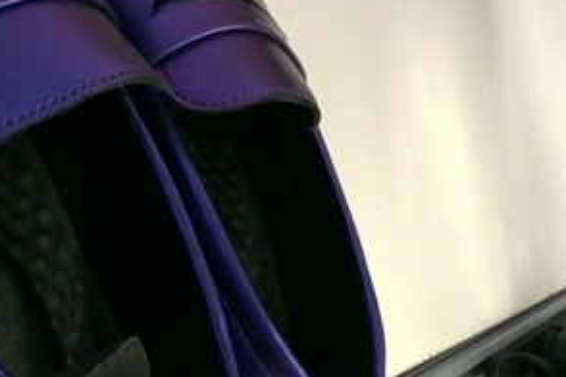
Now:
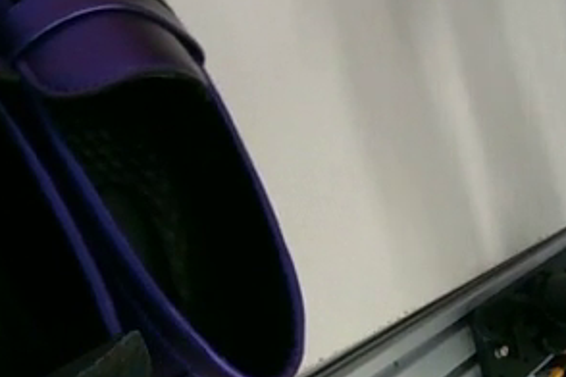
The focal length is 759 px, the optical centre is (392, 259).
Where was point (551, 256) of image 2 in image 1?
[559, 312]
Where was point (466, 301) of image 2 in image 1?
[481, 349]
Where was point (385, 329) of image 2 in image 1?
[411, 370]
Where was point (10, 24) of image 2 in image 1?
[151, 32]
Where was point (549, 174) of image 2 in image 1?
[562, 230]
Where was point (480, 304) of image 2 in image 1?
[493, 354]
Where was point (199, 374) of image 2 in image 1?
out of view
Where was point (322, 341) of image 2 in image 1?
out of view
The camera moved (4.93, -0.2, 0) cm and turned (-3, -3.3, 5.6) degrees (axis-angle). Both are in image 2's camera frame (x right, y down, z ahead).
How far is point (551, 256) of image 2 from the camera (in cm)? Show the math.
Match in image 1: (559, 312)
Lens distortion: small
With the camera's turn undone = (559, 312) rotated by (3, 3.3, -5.6) degrees = (608, 254)
Shift in x = 608 - 551 = 57 px
Pixels from centre = 608 - 392 = 216 px
Depth = (focal length * move right - pixels from centre * move ahead) / shift = (759 * 4.93 - 216 * 0) / 57 = (3741.87 - 0) / 57 = 3741.87 / 57 = 65.6 cm
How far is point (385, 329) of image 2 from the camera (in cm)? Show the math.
Match in image 1: (411, 370)
Lens distortion: small
With the camera's turn undone = (411, 370) rotated by (3, 3.3, -5.6) degrees = (463, 326)
Shift in x = 463 - 385 = 78 px
Pixels from centre = 463 - 392 = 71 px
Depth = (focal length * move right - pixels from centre * move ahead) / shift = (759 * 4.93 - 71 * 0) / 78 = (3741.87 - 0) / 78 = 3741.87 / 78 = 48.0 cm
